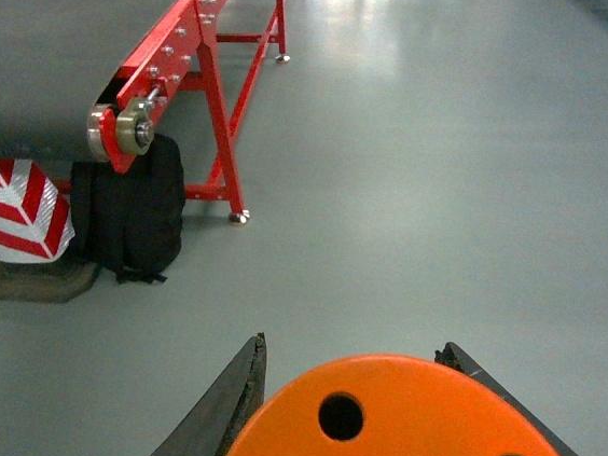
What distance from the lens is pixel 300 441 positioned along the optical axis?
0.066m

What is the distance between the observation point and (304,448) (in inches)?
2.56

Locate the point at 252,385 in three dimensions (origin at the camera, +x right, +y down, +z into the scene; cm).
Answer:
(-1.0, 3.2, 8.5)

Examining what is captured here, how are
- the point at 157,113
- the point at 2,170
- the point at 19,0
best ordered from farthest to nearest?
1. the point at 2,170
2. the point at 19,0
3. the point at 157,113

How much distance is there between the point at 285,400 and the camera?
68 millimetres

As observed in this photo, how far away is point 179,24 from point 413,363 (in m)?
0.971

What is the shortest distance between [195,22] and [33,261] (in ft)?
2.954

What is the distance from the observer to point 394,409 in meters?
0.066

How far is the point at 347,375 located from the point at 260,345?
3.7 centimetres

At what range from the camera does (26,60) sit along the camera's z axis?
29.45 inches

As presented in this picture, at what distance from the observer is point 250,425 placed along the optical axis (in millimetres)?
68

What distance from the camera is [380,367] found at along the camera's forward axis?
6.8 centimetres

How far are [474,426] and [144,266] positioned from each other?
4.646 ft

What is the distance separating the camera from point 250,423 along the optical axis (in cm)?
6.8

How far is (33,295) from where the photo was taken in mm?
1331

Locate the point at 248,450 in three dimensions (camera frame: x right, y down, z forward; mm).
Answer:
(-9, 35, 66)

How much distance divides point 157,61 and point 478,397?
834mm

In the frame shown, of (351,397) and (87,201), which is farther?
(87,201)

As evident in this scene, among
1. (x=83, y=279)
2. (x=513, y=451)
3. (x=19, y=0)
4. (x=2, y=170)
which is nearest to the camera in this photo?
(x=513, y=451)

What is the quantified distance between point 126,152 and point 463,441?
68.2 centimetres

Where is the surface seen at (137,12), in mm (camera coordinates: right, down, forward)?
(-351, -454, 904)

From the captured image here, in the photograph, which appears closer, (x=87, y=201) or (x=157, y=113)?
(x=157, y=113)
